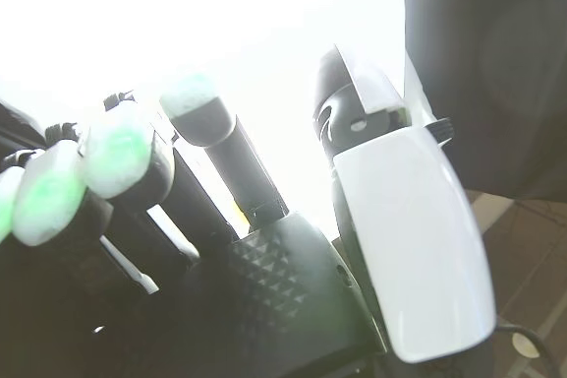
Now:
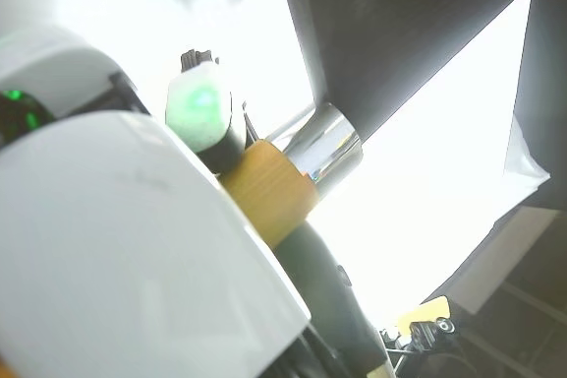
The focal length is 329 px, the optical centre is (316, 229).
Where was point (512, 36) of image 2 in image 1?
out of view
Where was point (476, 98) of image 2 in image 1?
[357, 17]
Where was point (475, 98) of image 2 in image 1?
[355, 16]
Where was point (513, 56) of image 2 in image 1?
out of view
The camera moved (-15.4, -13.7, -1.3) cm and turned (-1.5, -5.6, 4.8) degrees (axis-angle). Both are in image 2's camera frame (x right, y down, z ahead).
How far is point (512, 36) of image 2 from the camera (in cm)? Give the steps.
In image 1: out of view, so can't triangulate
Depth by eye ≈ 42.5 cm
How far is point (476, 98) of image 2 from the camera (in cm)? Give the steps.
In image 1: (357, 17)
Lens distortion: too large to triangulate
Depth by eye ≈ 46.2 cm
